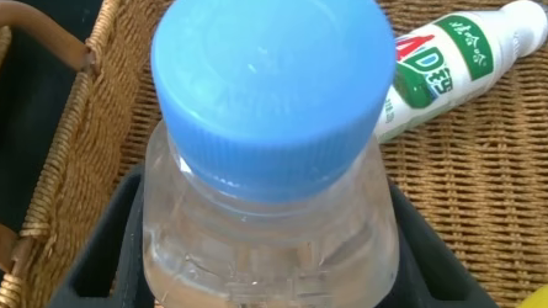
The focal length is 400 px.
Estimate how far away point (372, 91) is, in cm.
6.6
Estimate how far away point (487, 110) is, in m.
0.255
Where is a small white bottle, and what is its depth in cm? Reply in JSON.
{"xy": [450, 57], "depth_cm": 21.2}
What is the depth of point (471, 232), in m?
0.222
